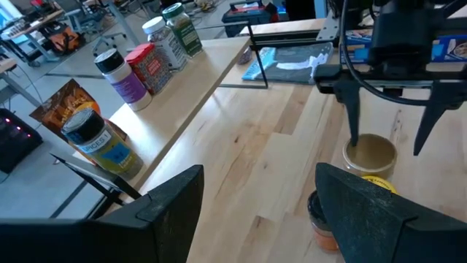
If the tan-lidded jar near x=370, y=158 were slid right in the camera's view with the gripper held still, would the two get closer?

No.

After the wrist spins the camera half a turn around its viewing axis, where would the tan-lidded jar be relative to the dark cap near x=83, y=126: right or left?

Left.

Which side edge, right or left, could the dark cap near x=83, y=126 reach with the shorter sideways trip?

Left.

